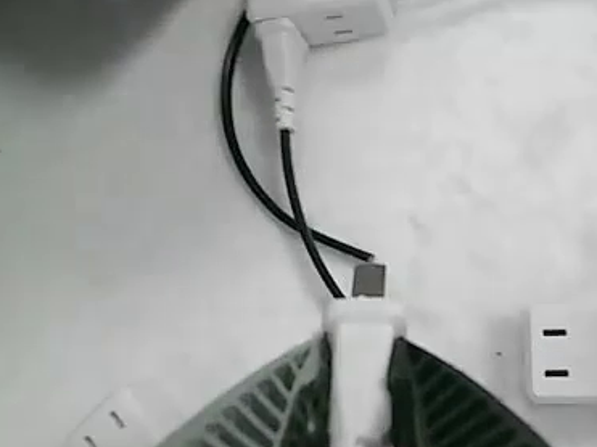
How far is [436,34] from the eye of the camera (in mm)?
229

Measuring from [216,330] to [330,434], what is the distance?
0.415 feet

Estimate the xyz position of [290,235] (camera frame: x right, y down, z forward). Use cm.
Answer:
(-0.3, 0.4, 23.8)

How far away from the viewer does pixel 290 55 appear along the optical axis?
23.9 centimetres

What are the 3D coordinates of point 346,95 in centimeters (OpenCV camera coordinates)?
(1.6, -4.2, 23.6)

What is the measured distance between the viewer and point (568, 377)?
200 mm

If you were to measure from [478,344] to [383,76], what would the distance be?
0.090 m

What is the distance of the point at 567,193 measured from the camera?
214mm

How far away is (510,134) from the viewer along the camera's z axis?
22.0cm

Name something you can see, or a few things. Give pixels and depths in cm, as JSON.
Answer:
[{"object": "white two-prong plug", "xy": [356, 393], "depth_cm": 12.2}, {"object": "white socket block", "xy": [119, 426], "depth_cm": 24.9}]

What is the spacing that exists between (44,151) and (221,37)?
2.95 inches

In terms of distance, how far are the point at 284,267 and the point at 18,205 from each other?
101 millimetres

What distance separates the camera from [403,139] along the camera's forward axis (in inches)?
9.03

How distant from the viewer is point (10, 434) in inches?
10.28

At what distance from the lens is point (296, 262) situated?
23.6 cm
